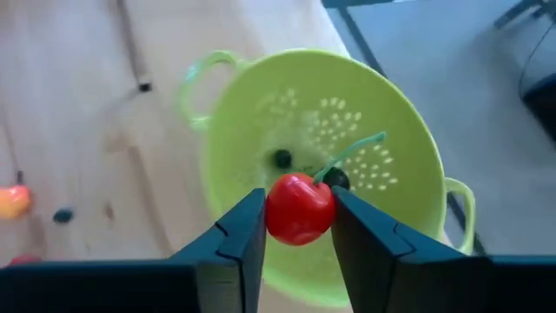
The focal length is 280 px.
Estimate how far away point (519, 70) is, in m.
2.07
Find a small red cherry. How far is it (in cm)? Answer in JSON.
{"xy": [299, 209], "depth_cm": 9.5}
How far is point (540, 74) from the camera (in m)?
2.12
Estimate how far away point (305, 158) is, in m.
0.22
